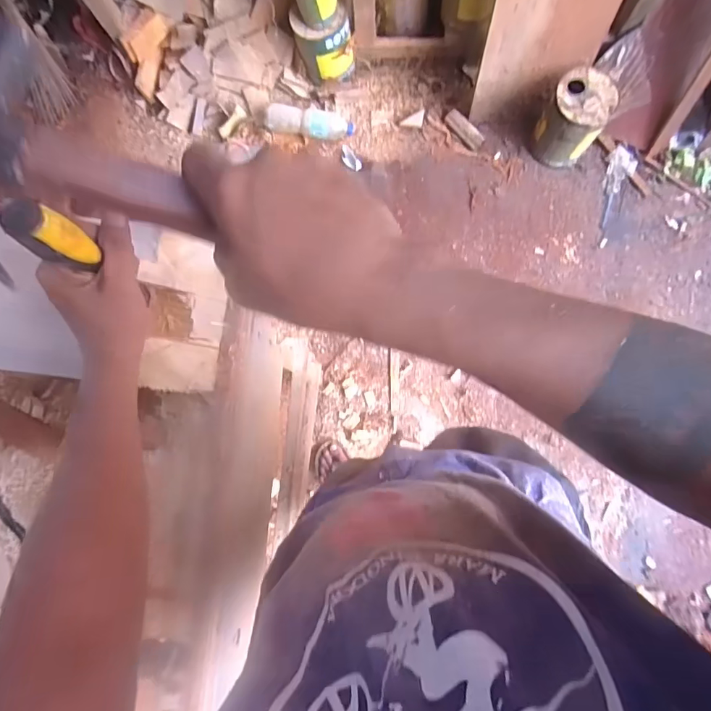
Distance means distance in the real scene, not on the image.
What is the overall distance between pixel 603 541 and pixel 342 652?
1.265 meters

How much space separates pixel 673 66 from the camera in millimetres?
1293

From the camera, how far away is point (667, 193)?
4.552 feet

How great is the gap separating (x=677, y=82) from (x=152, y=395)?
5.405ft

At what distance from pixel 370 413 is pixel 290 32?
1.204 m

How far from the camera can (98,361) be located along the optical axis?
351 mm

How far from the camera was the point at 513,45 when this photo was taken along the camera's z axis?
1.197 meters

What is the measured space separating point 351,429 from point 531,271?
73.0 centimetres

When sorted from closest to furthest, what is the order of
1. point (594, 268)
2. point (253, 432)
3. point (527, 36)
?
point (253, 432)
point (527, 36)
point (594, 268)

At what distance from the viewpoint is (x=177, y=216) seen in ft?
0.750

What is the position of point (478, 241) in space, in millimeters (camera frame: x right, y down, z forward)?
(384, -354, 1372)

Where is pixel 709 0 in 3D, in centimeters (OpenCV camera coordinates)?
(94.3, -94.7, 117.7)

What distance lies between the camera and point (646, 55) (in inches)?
53.01

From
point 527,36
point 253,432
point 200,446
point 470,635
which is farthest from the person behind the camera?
point 527,36

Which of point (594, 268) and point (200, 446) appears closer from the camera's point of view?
point (200, 446)

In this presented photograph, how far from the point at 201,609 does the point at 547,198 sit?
142.9 cm

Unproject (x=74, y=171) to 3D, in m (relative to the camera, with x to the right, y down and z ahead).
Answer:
(-0.134, -0.087, 0.210)

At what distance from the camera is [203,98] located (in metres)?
1.482

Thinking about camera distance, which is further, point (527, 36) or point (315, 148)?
point (315, 148)

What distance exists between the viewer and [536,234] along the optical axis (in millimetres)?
1391

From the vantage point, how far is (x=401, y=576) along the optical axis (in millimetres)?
266

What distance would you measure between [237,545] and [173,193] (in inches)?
18.02
